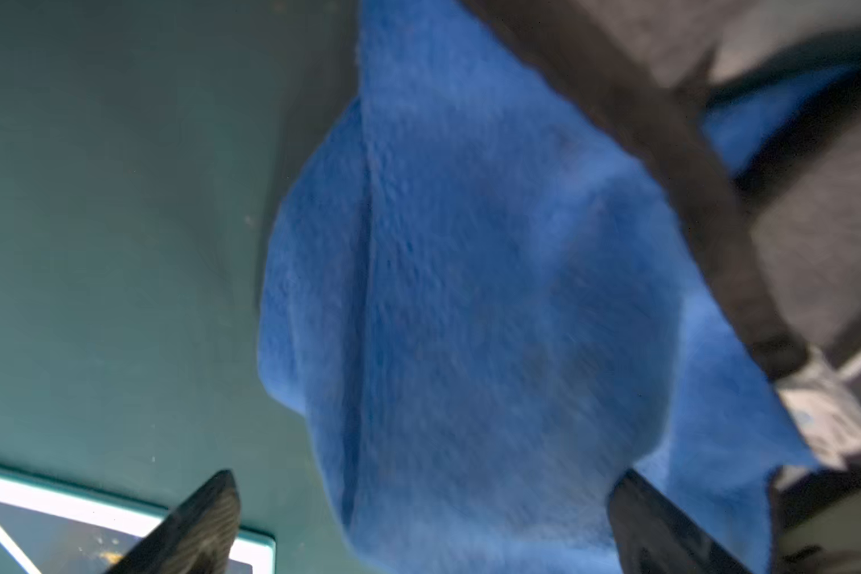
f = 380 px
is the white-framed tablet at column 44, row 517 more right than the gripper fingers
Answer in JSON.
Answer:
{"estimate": false}
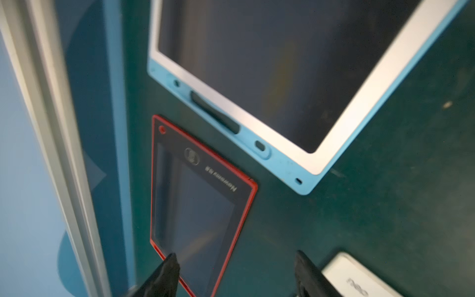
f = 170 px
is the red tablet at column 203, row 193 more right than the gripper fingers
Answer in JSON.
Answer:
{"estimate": false}
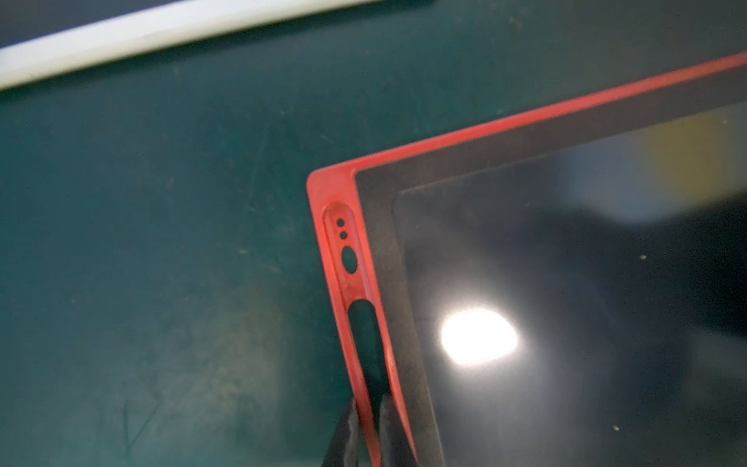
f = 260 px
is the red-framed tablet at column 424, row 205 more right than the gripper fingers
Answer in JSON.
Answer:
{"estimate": true}
